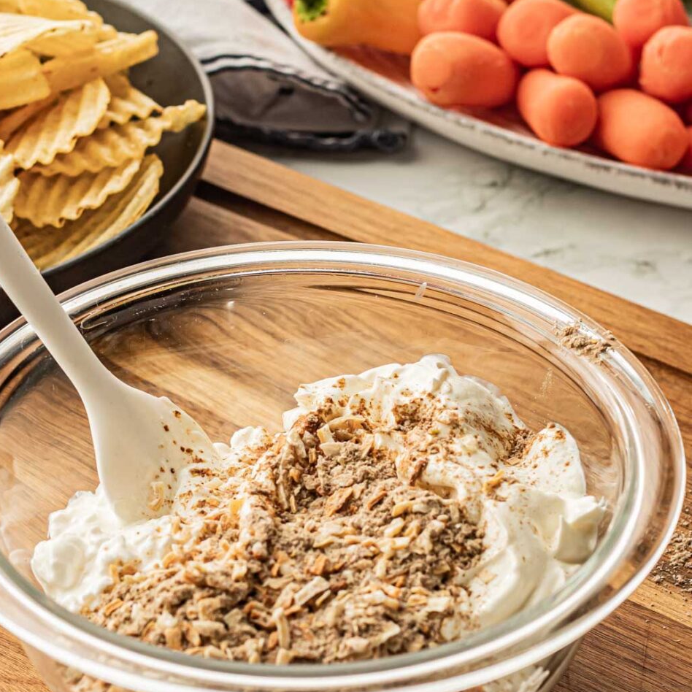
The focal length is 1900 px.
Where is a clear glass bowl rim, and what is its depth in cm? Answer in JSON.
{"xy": [291, 682], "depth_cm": 47.5}
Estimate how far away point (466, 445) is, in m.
0.542
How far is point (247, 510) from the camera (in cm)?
52.2
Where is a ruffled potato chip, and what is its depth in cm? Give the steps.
Position in the image: (124, 141)
Endpoints: (50, 172), (204, 107)
Size in the image = √((204 - 50)² + (172 - 107)²) = 167 px
Real size ≈ 5.8 cm
Depth = focal length × real size / size in the image = 1900 × 5.8 / 167 = 66.0 cm
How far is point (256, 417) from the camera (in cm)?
58.8
